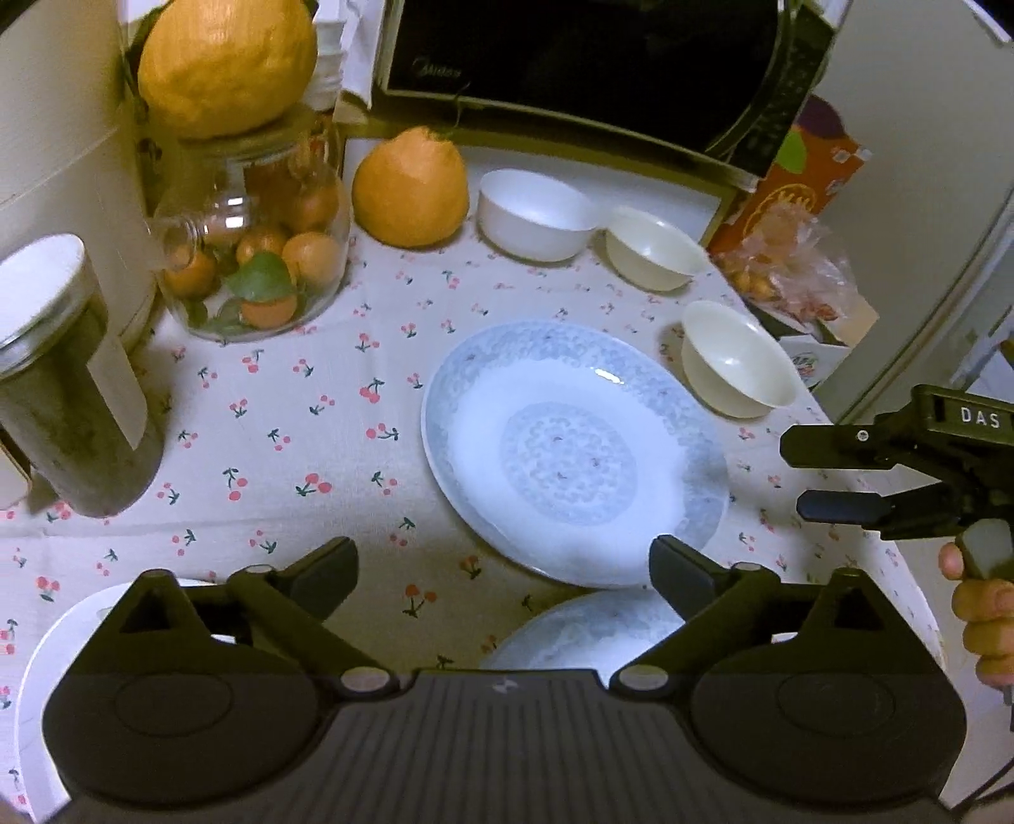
[request] From this vantage point, how far off is the snack bag (m)?
[reply] 0.600 meters
[request] From this vantage point, how far off is the microwave (m)?
[reply] 0.286 meters
[request] From this vantage point, how far off is the blue-patterned plate (m)?
[reply] 0.258 meters
[request] From this vantage point, how far off is the cherry-print tablecloth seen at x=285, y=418 (m)?
[reply] 0.226 meters
[request] Across, is the blue-patterned plate bigger than 0.08 meters? Yes or no?
[reply] yes
